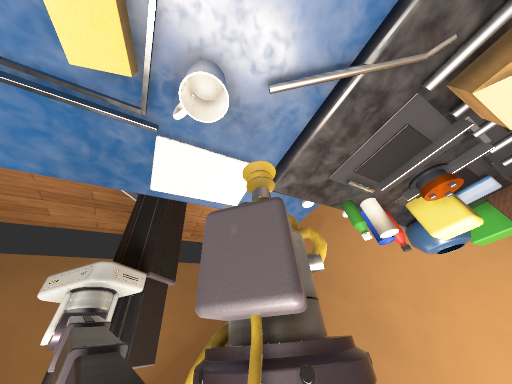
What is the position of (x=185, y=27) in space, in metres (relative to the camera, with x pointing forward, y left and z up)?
(0.277, 0.108, 0.252)

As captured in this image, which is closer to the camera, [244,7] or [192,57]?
[244,7]

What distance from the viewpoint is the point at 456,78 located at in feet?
1.173

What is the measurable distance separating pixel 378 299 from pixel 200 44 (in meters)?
1.753

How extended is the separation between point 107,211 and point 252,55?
220.9cm

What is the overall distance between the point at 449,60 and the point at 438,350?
1477 millimetres

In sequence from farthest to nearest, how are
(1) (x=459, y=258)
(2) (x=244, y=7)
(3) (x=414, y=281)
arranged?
1. (3) (x=414, y=281)
2. (1) (x=459, y=258)
3. (2) (x=244, y=7)

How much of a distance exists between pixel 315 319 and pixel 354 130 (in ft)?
1.493

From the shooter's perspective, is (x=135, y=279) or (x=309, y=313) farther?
(x=135, y=279)

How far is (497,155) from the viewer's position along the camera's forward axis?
557mm

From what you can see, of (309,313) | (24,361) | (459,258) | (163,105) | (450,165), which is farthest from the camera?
(24,361)

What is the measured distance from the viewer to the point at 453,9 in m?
0.281

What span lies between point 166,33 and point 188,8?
0.049 m

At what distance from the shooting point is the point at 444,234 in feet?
1.967

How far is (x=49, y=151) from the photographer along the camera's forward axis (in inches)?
15.41

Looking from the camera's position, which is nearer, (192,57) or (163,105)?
(192,57)

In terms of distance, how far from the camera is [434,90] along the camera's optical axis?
37.6cm

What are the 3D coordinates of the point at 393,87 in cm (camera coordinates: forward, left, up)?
(36.0, -27.4, 20.8)

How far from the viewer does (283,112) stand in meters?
0.398

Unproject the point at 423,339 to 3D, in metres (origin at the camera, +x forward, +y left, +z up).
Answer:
(1.072, -0.993, -0.875)

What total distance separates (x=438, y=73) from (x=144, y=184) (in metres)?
0.695

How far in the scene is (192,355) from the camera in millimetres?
2350

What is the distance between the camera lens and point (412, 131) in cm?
43.6
